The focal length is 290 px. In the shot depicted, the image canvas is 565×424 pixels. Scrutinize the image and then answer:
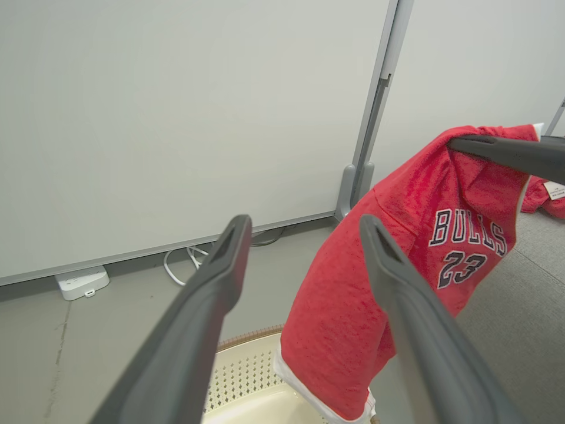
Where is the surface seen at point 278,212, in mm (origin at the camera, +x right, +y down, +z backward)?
(-11, 1, -822)

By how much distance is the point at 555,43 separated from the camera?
89.7cm

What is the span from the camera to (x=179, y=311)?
0.07 meters

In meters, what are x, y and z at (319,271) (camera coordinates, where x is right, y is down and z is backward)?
(0.030, 0.048, -0.230)

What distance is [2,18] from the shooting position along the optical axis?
1.355 feet

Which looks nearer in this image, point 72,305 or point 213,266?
point 213,266

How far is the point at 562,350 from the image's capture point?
0.32 m

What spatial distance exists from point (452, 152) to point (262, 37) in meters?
0.51

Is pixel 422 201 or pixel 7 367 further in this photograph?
pixel 7 367

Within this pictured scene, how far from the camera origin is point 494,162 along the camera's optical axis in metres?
0.16

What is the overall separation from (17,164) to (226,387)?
52.0 centimetres

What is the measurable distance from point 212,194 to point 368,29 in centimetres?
53.5

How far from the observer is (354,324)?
210 millimetres

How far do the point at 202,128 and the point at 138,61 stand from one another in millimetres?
159

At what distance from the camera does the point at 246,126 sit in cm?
65.1

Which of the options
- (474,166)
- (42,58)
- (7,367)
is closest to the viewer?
(474,166)

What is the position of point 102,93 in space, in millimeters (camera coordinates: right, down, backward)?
(-310, -204, -514)

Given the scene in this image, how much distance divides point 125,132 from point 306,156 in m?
0.41

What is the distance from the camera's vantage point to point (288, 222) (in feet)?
2.83

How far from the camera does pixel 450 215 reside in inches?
7.02

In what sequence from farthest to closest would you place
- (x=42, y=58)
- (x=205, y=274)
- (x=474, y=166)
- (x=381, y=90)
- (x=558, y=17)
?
(x=558, y=17) > (x=381, y=90) > (x=42, y=58) > (x=474, y=166) > (x=205, y=274)

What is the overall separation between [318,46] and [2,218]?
0.70 m

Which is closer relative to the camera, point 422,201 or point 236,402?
point 422,201
